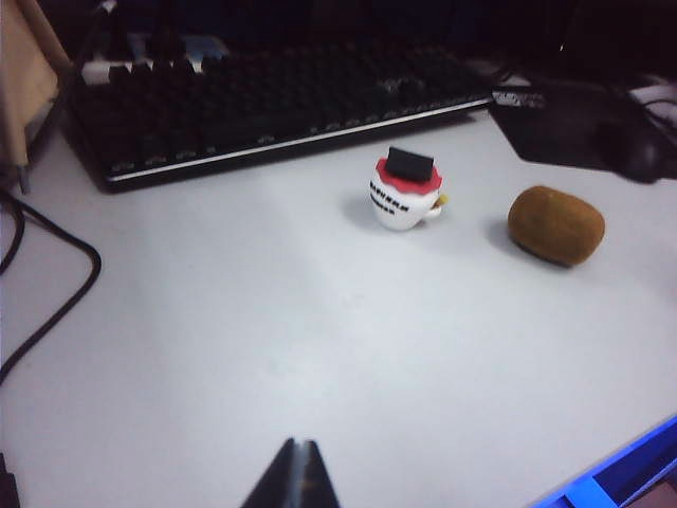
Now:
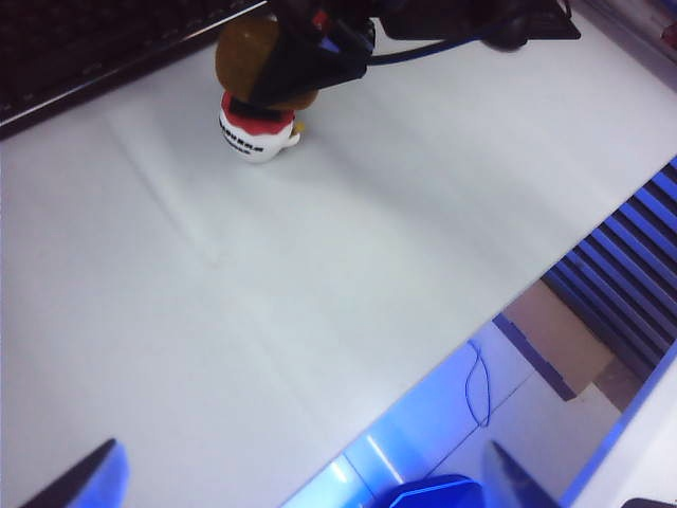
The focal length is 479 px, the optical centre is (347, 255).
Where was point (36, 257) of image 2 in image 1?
[184, 269]
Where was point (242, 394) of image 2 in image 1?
[368, 437]
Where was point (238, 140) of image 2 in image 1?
[386, 197]
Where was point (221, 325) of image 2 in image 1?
[350, 362]
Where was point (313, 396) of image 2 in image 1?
[451, 460]
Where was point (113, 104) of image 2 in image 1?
[274, 172]
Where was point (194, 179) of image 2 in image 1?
[336, 234]
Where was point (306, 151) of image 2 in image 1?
[443, 229]
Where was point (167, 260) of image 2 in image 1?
[303, 293]
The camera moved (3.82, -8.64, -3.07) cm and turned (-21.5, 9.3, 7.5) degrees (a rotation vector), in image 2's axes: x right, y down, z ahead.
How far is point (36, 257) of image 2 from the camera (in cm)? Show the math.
Same point in image 1: (184, 269)
Lens distortion: small
Without the rotation = (184, 269) rotated by (21.5, -9.3, -7.5) degrees = (69, 107)
Parallax in y = 107 - 257 = -150 px
Pixels from centre = 107 - 255 = -148 px
Depth = (focal length * move down - pixels from centre * move ahead) / parallax = (479 * (-8.64) - (-148) * (-3.07)) / (-150) = (-4138.56 - 454.36) / (-150) = -4592.92 / (-150) = 30.6 cm
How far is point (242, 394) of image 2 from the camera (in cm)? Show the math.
Same point in image 1: (368, 437)
Lens distortion: small
Without the rotation = (368, 437) rotated by (21.5, -9.3, -7.5) degrees = (301, 251)
Parallax in y = 251 - 394 = -143 px
Pixels from centre = 251 - 255 = -4 px
Depth = (focal length * move down - pixels from centre * move ahead) / parallax = (479 * (-8.64) - (-4) * (-3.07)) / (-143) = (-4138.56 - 12.28) / (-143) = -4150.84 / (-143) = 29.0 cm
